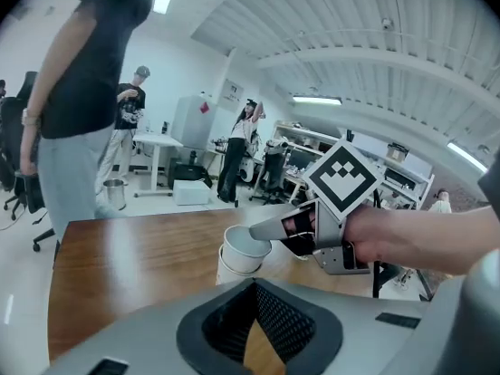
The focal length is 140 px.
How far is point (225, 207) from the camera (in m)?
2.078
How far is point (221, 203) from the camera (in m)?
2.163
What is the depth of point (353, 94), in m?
2.018
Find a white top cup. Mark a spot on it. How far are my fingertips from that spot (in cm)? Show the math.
Where the fingertips would meet: at (265, 270), depth ≈ 11.0 cm
White top cup: at (241, 245), depth ≈ 22.1 cm
Forward = object depth − fingertip depth = 22.1 − 11.0 = 11.1 cm
Right of the fingertips ≈ -3.3 cm
Down from the fingertips ≈ 1.1 cm
Straight-line distance = √(forward² + right² + down²) = √(11.1² + (-3.3)² + 1.1²) = 11.6 cm
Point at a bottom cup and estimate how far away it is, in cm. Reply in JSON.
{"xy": [228, 273], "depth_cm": 19.6}
